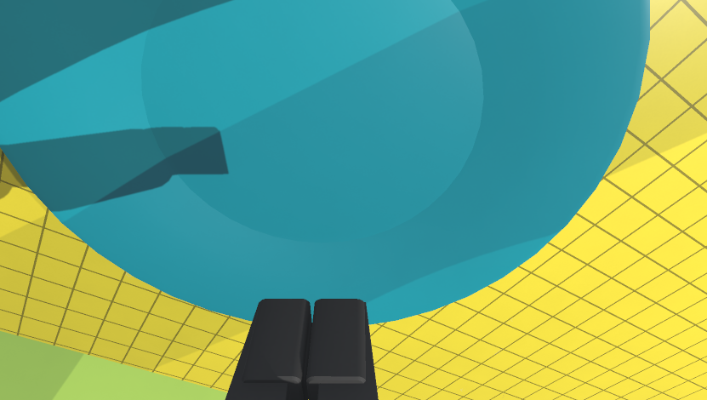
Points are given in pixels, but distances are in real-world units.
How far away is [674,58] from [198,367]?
31.7 centimetres

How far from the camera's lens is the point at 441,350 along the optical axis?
282mm

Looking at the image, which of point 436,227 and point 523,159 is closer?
point 523,159

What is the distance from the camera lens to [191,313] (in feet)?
0.834

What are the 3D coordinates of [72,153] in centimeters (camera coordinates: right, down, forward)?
(-11.2, -1.8, 16.6)

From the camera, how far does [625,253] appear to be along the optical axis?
0.224 m

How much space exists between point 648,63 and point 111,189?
22.3 centimetres

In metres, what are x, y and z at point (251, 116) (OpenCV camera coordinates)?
(-0.041, -0.034, 0.168)

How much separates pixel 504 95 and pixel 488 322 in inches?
6.20

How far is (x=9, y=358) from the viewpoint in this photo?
13.54 inches

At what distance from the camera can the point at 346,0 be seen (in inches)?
5.55

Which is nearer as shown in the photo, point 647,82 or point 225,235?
point 647,82

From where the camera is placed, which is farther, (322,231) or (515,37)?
(322,231)

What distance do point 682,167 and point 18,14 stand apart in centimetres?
26.6

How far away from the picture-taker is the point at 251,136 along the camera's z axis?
17.3 centimetres

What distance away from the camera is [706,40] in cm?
15.4

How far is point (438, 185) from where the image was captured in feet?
0.623
